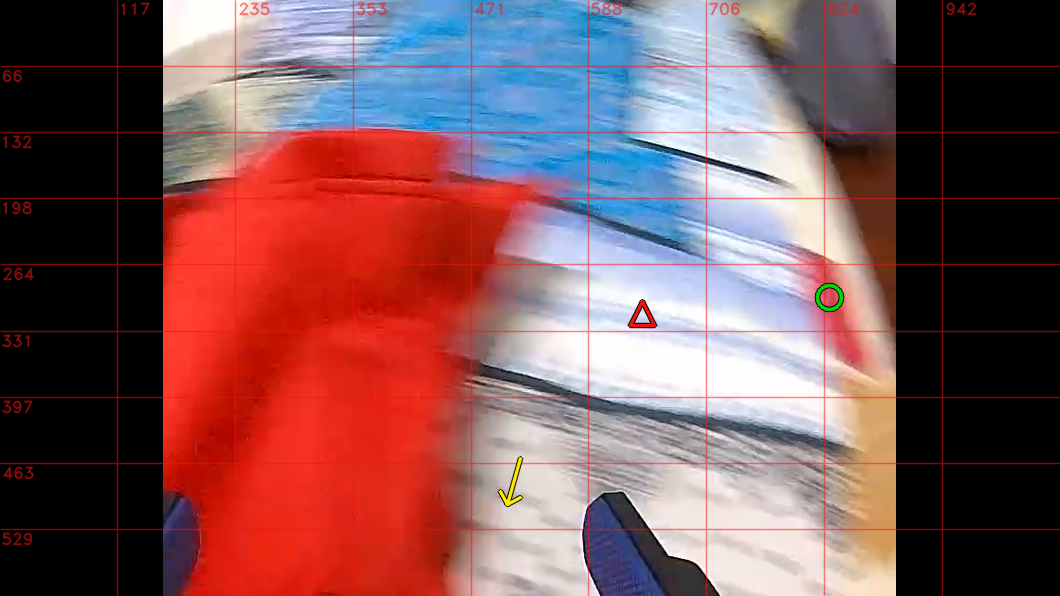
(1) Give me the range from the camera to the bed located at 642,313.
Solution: 29.9cm
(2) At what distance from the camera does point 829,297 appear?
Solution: 36.0cm
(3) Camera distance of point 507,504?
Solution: 22.9cm
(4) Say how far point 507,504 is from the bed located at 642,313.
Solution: 12.3cm
